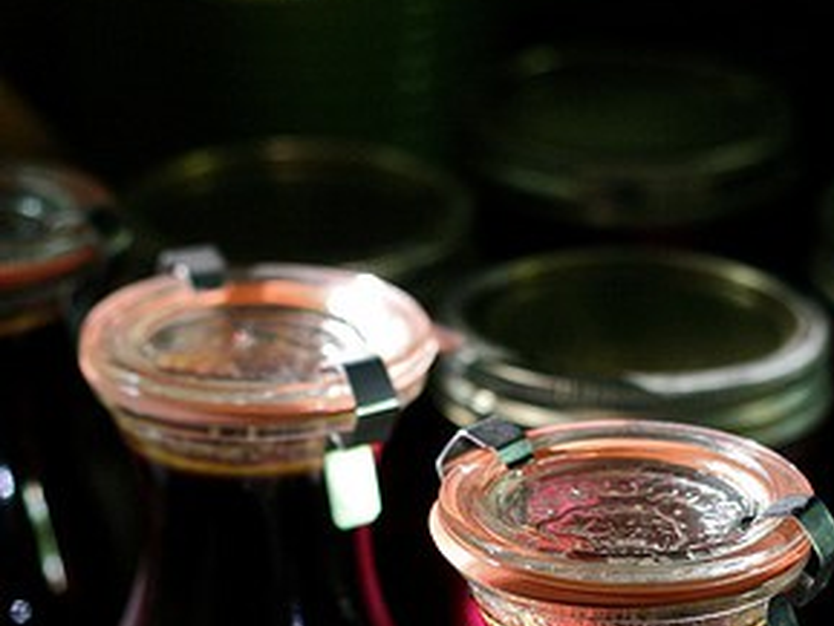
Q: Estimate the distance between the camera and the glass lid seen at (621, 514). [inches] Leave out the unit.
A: 25.3
